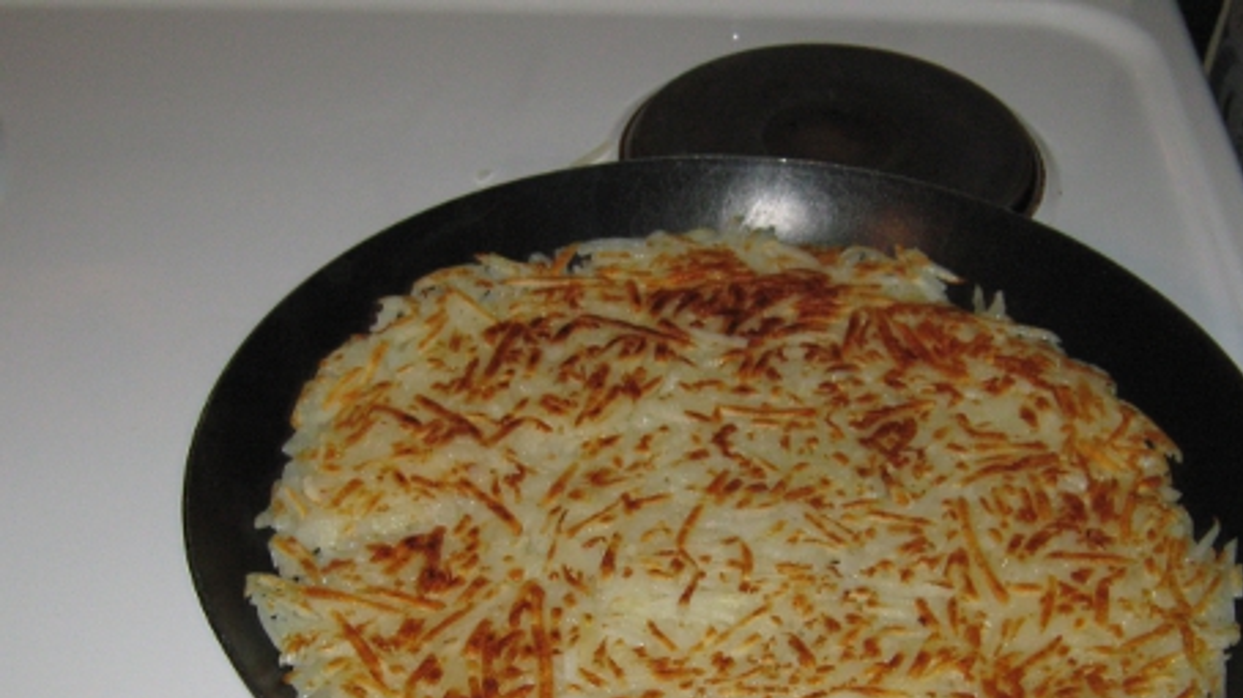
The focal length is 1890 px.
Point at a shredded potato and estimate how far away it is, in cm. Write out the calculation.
Pixel: (740, 578)
Opposite edges: (264, 513), (1225, 644)
Size in the image = √((1225 − 264)² + (644 − 513)²) = 970 px
Physical size ≈ 25.6 cm
Depth = focal length × physical size ÷ size in the image = 1890 × 25.6 ÷ 970 = 49.9 cm
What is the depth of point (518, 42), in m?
0.716
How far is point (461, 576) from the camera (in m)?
0.499
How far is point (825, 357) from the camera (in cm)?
55.1
